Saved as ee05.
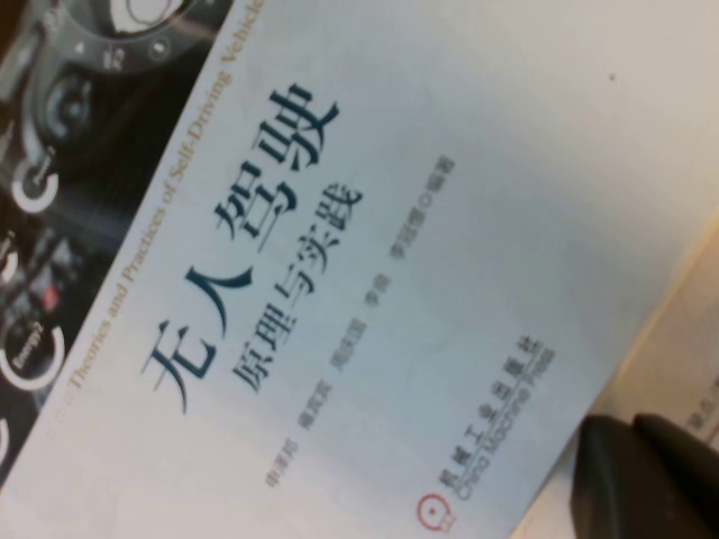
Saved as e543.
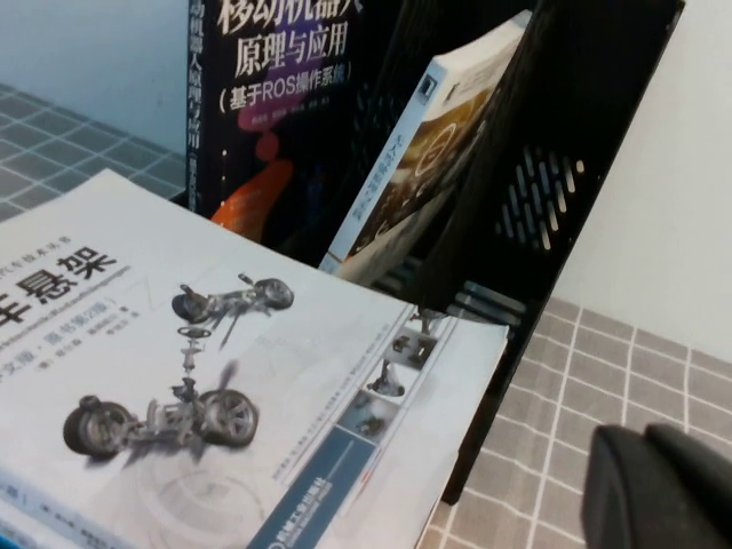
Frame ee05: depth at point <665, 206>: 4.4 inches
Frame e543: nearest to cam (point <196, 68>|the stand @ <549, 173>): point <196, 68>
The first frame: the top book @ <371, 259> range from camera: 5.1 inches
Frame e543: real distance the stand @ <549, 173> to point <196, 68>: 12.1 inches
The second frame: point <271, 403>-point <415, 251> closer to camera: point <271, 403>
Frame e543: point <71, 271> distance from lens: 14.0 inches
